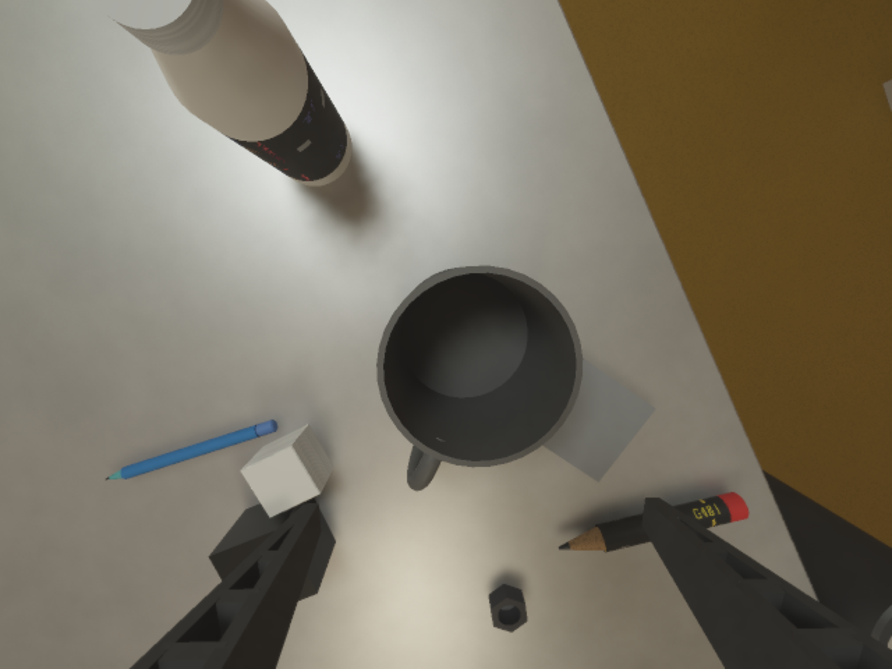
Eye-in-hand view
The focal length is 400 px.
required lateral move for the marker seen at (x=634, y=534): right
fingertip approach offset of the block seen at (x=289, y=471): 0.139 m
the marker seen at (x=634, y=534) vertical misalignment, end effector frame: 0.136 m down
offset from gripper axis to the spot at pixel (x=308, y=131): 0.069 m left and 0.112 m up
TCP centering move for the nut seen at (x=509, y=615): 0.042 m right and 0.211 m down
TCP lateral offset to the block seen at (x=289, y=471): 0.103 m left
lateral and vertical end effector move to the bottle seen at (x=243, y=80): 0.076 m left and 0.117 m up
